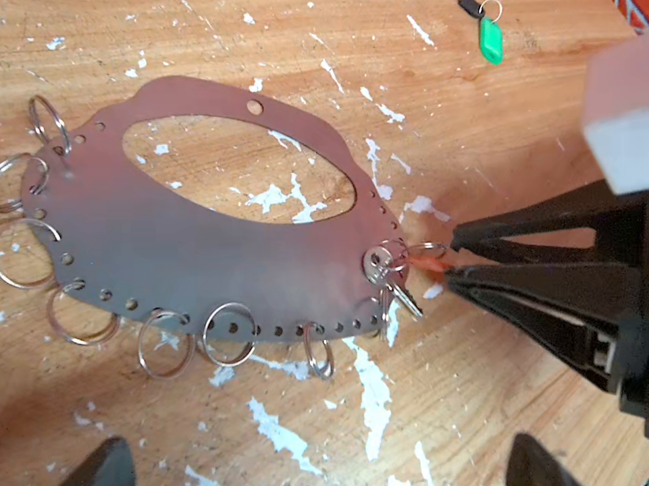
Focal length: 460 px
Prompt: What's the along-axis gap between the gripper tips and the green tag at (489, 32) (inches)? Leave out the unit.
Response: 13.1

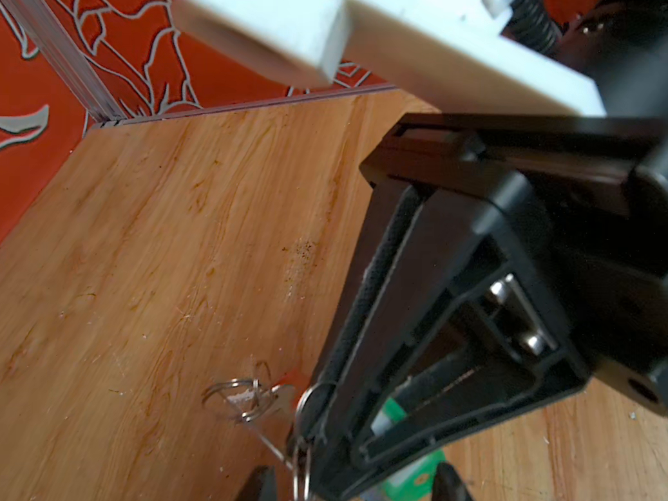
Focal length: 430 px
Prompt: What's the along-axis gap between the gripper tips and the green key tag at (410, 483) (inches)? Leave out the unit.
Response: 1.1

